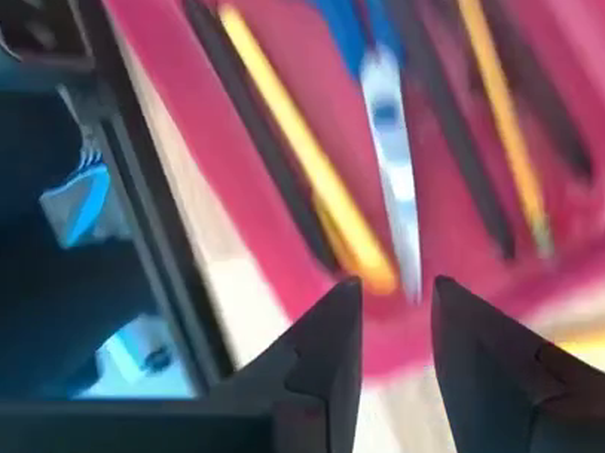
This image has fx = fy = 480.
farther from lens, the point at (x=211, y=340) or the point at (x=308, y=288): point at (x=211, y=340)
the point at (x=354, y=306) → the point at (x=308, y=288) length (cm): 11.6
distance camera to the point at (x=405, y=48) (cm): 17.6
distance camera to the point at (x=477, y=167) (cm): 17.8
distance from camera to the point at (x=180, y=140) (cm): 23.7
